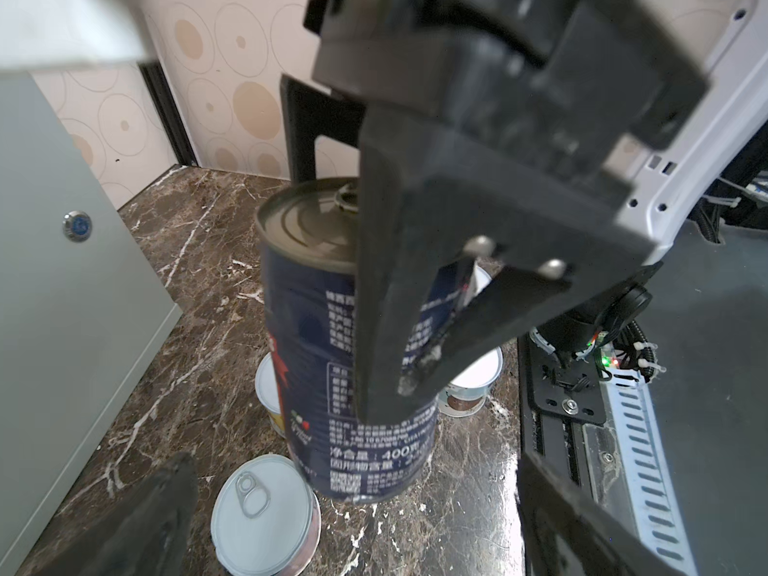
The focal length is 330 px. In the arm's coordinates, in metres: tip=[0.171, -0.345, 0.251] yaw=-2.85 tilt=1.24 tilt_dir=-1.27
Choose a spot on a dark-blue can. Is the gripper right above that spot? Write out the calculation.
Dark-blue can: at (338, 356)
Spot straight below the gripper: (368, 573)
Offset right in the picture: about -0.004 m
Offset up in the picture: about 0.023 m
Picture right, in the arm's axes = (cos(yaw), sin(yaw)) = (cos(-2.85), sin(-2.85)) = (-0.958, -0.287)
Picture up, in the arm's axes = (-sin(yaw), cos(yaw)) = (0.287, -0.958)
Move = offset right * picture right + offset up * picture up = -0.004 * (-0.958, -0.287) + 0.023 * (0.287, -0.958) = (0.010, -0.021) m
Goal = tip + move = (0.171, -0.345) + (0.010, -0.021) = (0.181, -0.366) m
Distance to move = sqrt(0.010^2 + (-0.021)^2) = 0.023 m
Lined up (within 0.02 m)? 0.023 >= 0.02, so no
